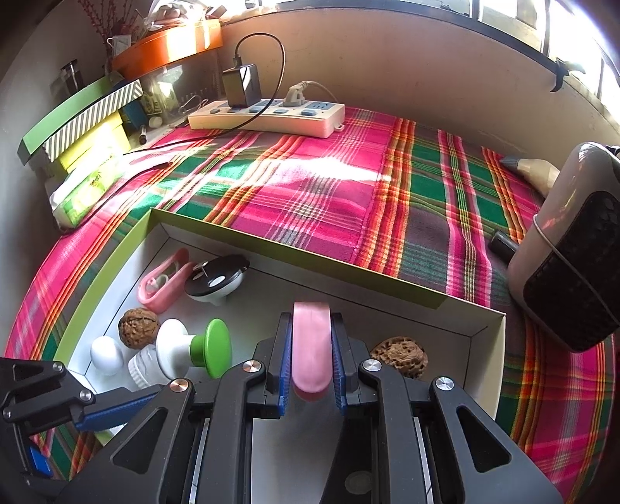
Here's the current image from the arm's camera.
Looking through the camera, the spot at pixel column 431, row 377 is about 4.2 inches away.
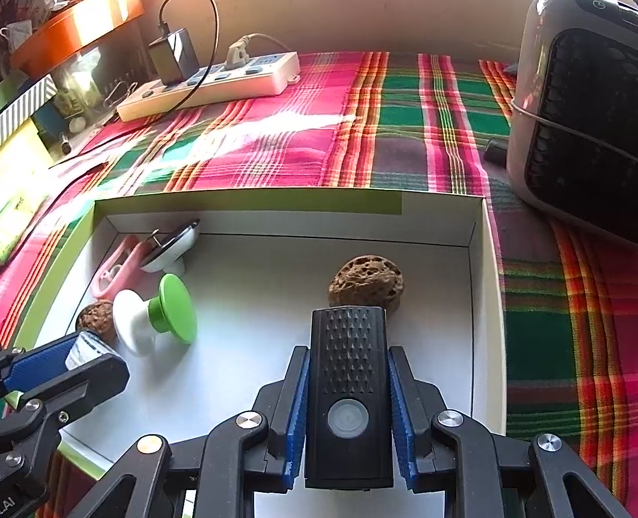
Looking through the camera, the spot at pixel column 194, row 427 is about 4.9 inches away.
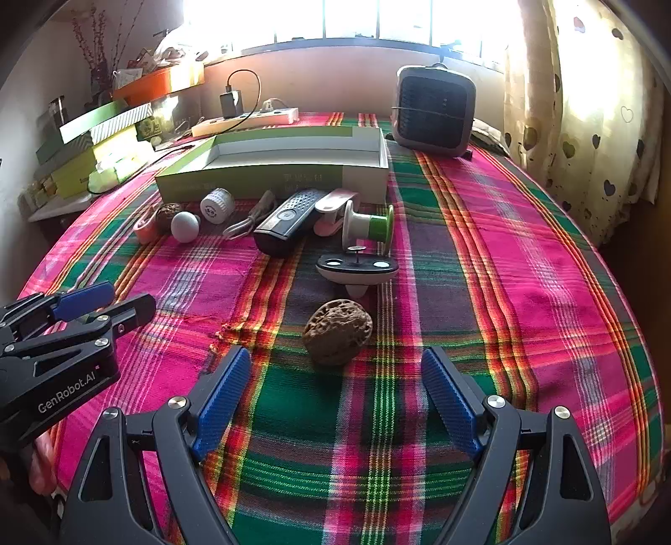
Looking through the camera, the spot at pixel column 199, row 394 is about 2.9 inches away.
